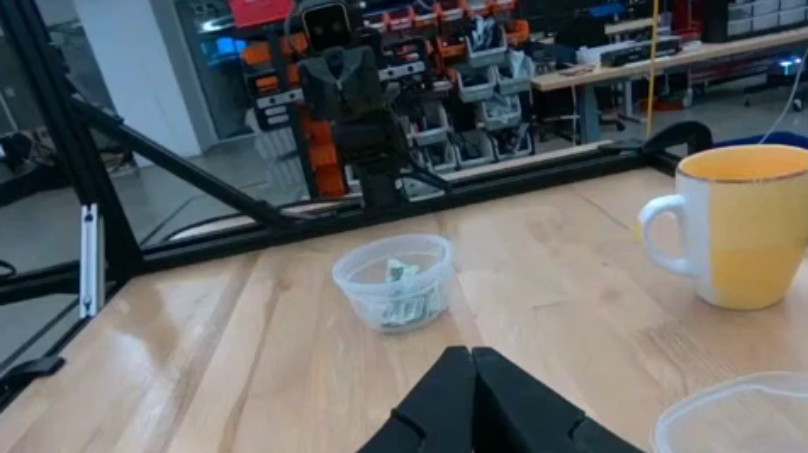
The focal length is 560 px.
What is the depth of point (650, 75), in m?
2.180
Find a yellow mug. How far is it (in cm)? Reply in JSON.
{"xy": [744, 202], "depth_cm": 35.5}
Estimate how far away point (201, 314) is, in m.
0.588
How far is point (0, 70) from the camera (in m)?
4.384
